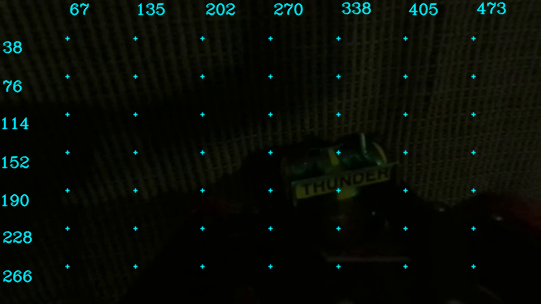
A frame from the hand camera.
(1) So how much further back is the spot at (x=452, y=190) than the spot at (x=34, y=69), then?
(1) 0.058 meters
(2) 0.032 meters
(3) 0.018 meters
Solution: 1
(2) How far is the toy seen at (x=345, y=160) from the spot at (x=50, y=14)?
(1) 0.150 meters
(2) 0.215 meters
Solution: 1
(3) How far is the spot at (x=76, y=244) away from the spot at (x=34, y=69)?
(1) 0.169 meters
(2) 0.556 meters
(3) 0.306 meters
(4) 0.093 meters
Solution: 4
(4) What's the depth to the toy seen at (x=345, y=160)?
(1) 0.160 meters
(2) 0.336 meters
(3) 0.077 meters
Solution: 1
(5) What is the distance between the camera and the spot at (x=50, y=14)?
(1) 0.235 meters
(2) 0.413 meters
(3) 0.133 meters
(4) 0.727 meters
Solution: 3
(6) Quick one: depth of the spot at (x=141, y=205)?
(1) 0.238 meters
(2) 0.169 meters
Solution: 2
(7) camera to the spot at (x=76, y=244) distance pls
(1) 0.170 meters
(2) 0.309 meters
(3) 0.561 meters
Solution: 1
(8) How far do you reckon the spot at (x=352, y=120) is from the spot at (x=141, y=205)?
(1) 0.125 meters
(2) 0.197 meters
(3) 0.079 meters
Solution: 1
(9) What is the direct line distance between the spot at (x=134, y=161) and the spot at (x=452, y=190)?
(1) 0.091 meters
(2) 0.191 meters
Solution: 2
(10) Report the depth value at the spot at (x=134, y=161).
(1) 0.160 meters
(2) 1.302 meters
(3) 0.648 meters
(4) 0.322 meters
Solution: 1
